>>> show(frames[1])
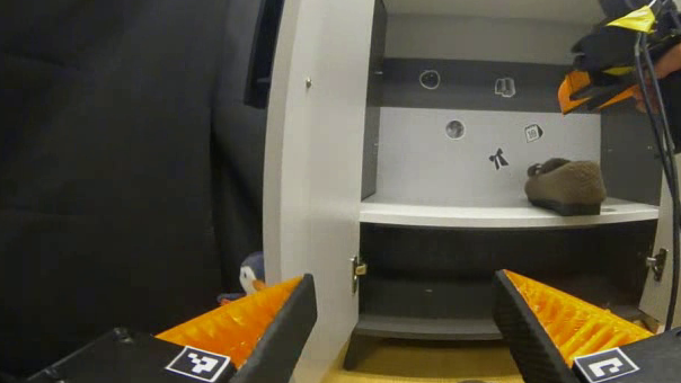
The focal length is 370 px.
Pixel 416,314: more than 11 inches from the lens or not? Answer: Yes
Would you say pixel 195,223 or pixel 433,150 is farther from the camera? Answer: Pixel 195,223
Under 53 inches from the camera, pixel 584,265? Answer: Yes
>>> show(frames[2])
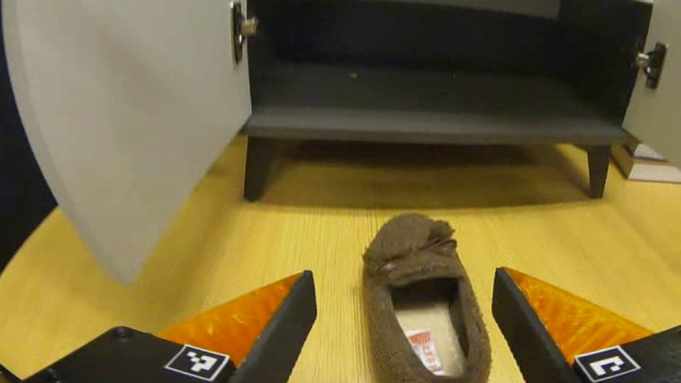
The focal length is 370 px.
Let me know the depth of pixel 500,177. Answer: Approximately 18.2 inches
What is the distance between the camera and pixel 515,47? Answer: Approximately 19.9 inches
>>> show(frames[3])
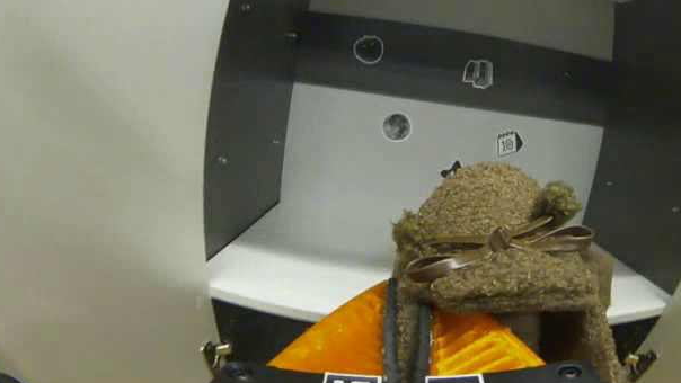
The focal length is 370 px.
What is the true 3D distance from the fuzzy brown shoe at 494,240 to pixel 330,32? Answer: Approximately 17.3 inches
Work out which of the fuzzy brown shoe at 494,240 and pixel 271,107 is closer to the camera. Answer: The fuzzy brown shoe at 494,240
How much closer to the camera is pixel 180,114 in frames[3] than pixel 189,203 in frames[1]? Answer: 25.8 inches
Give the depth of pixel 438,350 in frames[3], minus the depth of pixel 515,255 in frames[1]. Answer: -22.6 inches
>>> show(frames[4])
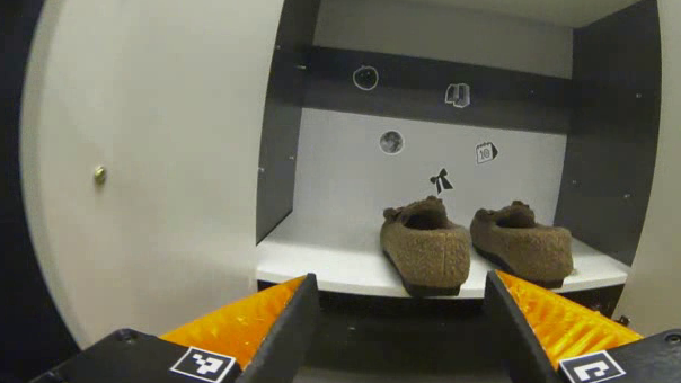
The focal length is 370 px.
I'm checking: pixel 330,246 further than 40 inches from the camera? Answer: No
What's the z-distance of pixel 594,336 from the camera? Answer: Approximately 3.3 inches
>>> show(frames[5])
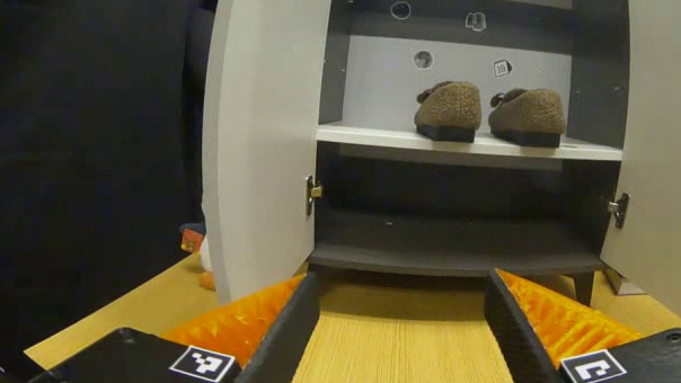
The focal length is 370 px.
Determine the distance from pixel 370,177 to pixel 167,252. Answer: Approximately 24.3 inches
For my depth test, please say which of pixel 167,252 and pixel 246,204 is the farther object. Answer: Pixel 167,252
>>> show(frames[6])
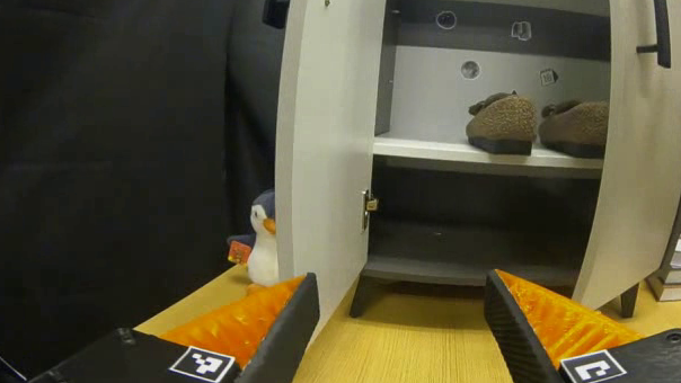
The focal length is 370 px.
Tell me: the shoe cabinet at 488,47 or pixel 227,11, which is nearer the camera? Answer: The shoe cabinet at 488,47
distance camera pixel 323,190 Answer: Approximately 12.3 inches
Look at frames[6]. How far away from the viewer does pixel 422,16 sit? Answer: Approximately 25.4 inches
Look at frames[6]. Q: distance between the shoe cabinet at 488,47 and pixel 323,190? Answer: Approximately 21.6 inches
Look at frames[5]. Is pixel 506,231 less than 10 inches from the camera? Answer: No
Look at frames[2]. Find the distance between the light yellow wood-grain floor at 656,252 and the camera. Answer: Approximately 12.2 inches
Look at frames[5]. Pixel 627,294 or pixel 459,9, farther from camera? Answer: Pixel 459,9
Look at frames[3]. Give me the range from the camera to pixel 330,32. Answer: Approximately 18.1 inches
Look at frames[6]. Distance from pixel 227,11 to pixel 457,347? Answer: Approximately 39.2 inches
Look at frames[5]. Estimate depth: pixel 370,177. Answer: Approximately 29.0 inches
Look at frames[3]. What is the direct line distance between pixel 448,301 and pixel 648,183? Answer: Approximately 15.4 inches
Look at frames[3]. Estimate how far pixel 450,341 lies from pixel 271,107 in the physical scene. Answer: Approximately 15.3 inches
